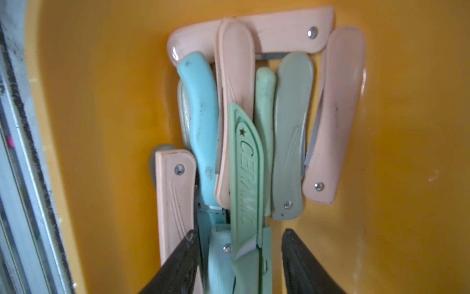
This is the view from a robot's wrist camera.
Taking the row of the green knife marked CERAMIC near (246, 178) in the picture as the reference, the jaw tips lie below it.
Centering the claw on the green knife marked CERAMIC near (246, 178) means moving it 5 millimeters to the right and 30 millimeters up.
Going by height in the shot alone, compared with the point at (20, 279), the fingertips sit higher.
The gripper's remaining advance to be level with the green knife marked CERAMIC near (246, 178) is 14 millimeters.
